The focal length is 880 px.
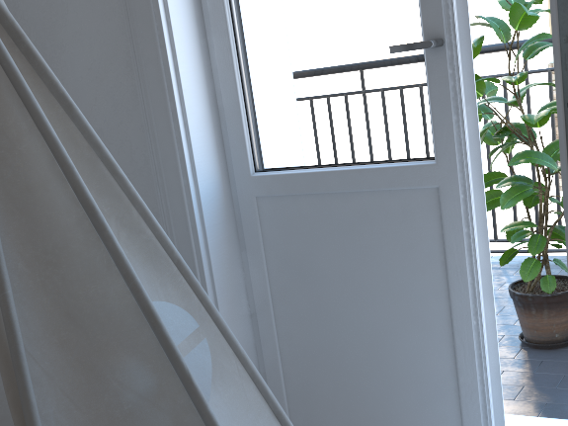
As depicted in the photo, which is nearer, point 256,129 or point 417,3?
point 417,3

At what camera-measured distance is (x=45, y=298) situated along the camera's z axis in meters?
1.45

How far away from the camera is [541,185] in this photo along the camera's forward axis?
124 inches

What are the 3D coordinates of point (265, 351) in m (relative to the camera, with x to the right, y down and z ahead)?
(-0.05, 0.38, 2.36)

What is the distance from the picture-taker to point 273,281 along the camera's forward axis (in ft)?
7.56

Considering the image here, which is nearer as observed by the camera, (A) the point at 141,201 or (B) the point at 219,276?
(A) the point at 141,201

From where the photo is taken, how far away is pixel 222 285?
2.26 meters

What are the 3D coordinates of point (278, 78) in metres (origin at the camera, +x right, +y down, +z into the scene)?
(-0.01, -0.33, 2.17)

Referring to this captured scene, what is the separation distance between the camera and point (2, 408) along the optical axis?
6.42ft

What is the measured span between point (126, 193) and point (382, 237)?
2.36 feet

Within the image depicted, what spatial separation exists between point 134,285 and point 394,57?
2.87 feet

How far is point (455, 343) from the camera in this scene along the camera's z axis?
2.07 meters

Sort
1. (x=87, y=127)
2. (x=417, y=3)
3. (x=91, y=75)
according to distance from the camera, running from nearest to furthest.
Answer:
1. (x=87, y=127)
2. (x=417, y=3)
3. (x=91, y=75)

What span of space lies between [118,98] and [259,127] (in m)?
0.37

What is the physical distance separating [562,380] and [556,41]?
1624 millimetres

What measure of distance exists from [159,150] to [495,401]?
3.37 feet

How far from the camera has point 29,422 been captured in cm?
132

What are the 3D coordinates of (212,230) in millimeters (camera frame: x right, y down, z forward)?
(-181, 46, 2232)

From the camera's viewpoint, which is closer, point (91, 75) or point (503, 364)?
point (91, 75)

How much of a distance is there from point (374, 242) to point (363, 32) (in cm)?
49

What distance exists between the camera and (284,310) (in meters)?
2.31

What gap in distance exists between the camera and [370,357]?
2.20 meters

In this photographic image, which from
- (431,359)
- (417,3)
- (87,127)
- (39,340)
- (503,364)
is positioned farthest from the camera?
(503,364)
